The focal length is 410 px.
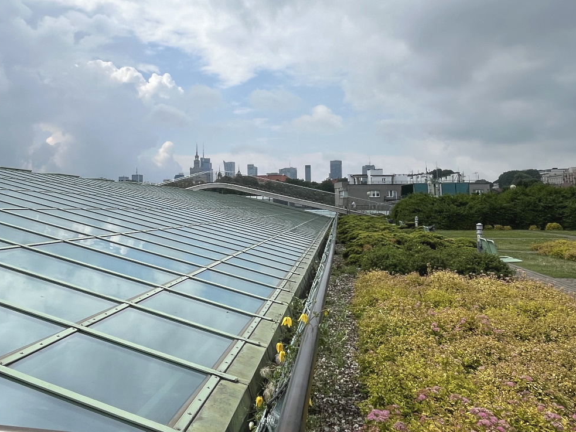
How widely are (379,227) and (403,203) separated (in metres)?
16.3

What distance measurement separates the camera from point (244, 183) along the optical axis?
33880 mm

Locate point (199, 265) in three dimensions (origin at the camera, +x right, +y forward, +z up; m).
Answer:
(-1.40, 6.49, -0.79)

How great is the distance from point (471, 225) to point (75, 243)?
3921 cm

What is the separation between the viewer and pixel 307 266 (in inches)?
352

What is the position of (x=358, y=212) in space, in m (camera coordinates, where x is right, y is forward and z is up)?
(6.43, 37.32, 0.32)

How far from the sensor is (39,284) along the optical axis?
4015mm

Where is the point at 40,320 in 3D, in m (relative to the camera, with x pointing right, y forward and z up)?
(-1.95, 3.23, -0.83)

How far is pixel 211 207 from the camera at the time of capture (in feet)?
62.9

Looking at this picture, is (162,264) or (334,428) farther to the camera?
(162,264)

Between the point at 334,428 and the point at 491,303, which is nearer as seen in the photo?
the point at 334,428

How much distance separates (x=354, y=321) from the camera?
29.1ft

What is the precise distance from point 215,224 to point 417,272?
644 cm

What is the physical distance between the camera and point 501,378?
5.21 m

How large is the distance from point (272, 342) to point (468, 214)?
39.1 m

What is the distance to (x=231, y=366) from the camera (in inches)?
136

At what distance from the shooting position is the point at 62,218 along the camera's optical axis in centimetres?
818

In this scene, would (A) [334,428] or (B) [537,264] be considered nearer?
(A) [334,428]

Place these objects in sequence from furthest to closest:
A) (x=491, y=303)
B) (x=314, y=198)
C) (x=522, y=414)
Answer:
(x=314, y=198) → (x=491, y=303) → (x=522, y=414)

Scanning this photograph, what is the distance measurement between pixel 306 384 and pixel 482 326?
221 inches

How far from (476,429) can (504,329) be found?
359 cm

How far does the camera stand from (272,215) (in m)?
22.4

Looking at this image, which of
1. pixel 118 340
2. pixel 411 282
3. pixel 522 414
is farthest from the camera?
pixel 411 282
